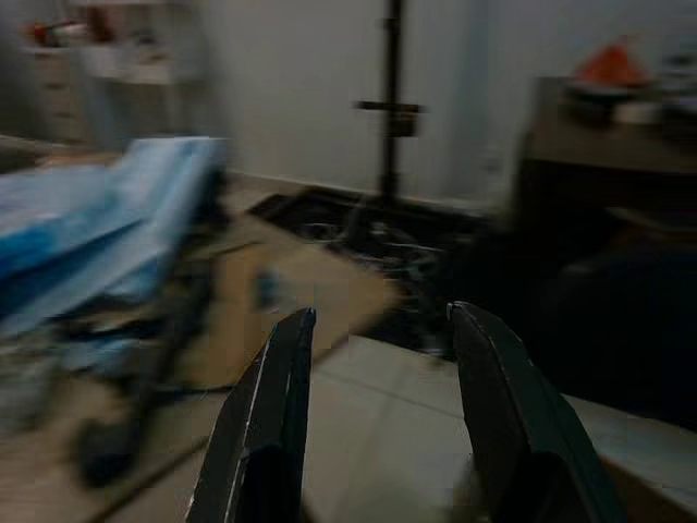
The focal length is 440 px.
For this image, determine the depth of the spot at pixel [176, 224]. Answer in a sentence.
The picture puts the spot at pixel [176, 224] at a depth of 41.9 centimeters.

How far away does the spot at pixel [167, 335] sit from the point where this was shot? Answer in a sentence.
Judging by eye, the spot at pixel [167, 335] is 31.3 centimeters from the camera.

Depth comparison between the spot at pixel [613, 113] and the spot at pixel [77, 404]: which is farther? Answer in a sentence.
In this photo, of the spot at pixel [613, 113] and the spot at pixel [77, 404], the more distant one is the spot at pixel [613, 113].

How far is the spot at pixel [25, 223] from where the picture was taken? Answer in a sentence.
The distance between the lens and the spot at pixel [25, 223] is 38.5 centimeters.

